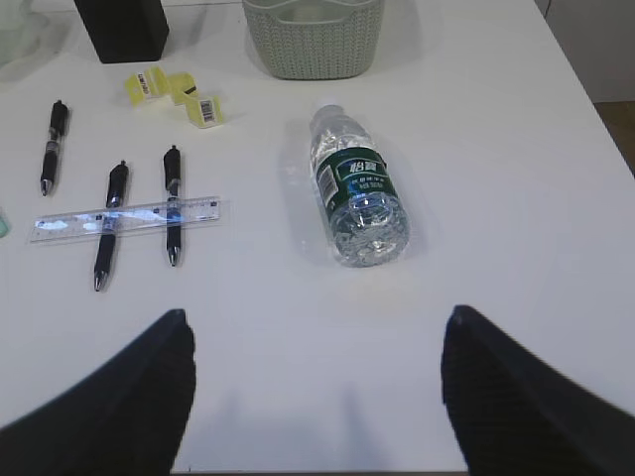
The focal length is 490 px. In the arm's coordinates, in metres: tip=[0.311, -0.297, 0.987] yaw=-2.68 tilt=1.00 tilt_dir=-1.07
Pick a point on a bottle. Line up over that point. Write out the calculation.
Bottle: at (358, 189)
Where the gripper would land: (327, 452)
Gap right in the image ≈ 0.029 m
Gap up in the image ≈ 0.174 m
Image right, in the arm's axes = (cos(yaw), sin(yaw)) = (cos(-2.68), sin(-2.68)) = (-0.895, -0.445)
Image up, in the arm's axes = (-sin(yaw), cos(yaw)) = (0.445, -0.895)
Move = gap right × image right + gap up × image up = 0.029 × (-0.895, -0.445) + 0.174 × (0.445, -0.895) = (0.051, -0.169) m
Target = tip + move = (0.311, -0.297) + (0.051, -0.169) = (0.362, -0.466) m
Distance to move = √(0.051² + (-0.169)²) = 0.177 m
Lined up before the move (within 0.02 m)? 0.177 ≥ 0.02, so no
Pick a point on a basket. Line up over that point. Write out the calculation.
Basket: at (313, 34)
Where the gripper would land: (327, 452)
Gap right in the image ≈ -0.004 m
Gap up in the image ≈ 0.384 m
Image right, in the arm's axes = (cos(yaw), sin(yaw)) = (cos(-2.68), sin(-2.68)) = (-0.895, -0.445)
Image up, in the arm's axes = (-sin(yaw), cos(yaw)) = (0.445, -0.895)
Move = gap right × image right + gap up × image up = -0.004 × (-0.895, -0.445) + 0.384 × (0.445, -0.895) = (0.174, -0.342) m
Target = tip + move = (0.311, -0.297) + (0.174, -0.342) = (0.485, -0.639) m
Distance to move = √(0.174² + (-0.342)²) = 0.384 m
Lined up before the move (within 0.02 m)? 0.384 ≥ 0.02, so no
